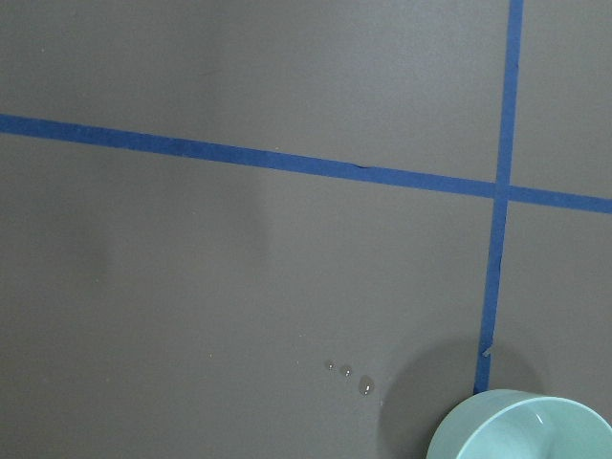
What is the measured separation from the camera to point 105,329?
0.247m

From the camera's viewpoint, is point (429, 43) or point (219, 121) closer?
point (219, 121)

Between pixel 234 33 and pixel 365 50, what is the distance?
79 mm

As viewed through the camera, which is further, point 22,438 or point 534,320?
point 534,320

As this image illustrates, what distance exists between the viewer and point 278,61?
261mm

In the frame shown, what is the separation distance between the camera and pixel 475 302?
0.285m

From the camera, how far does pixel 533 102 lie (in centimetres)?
29.0

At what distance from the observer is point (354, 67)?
0.269 m

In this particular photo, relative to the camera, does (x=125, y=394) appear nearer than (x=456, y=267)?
Yes

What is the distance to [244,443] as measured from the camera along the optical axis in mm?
261

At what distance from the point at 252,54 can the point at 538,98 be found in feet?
0.614

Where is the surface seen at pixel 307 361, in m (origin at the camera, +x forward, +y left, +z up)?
(0.267, -0.001, -0.079)

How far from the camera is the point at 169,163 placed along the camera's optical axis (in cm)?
25.2

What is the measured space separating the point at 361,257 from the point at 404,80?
0.113 metres

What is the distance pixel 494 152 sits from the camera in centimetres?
28.6

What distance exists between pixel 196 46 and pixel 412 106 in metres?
0.134

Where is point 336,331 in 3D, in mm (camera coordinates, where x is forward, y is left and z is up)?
(270, -18, -61)

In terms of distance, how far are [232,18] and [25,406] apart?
24.6 cm

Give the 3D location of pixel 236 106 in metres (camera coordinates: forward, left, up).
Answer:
(0.258, 0.040, 0.073)

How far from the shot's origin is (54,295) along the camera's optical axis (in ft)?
0.795

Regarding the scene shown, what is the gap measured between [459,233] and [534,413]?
12.6 cm
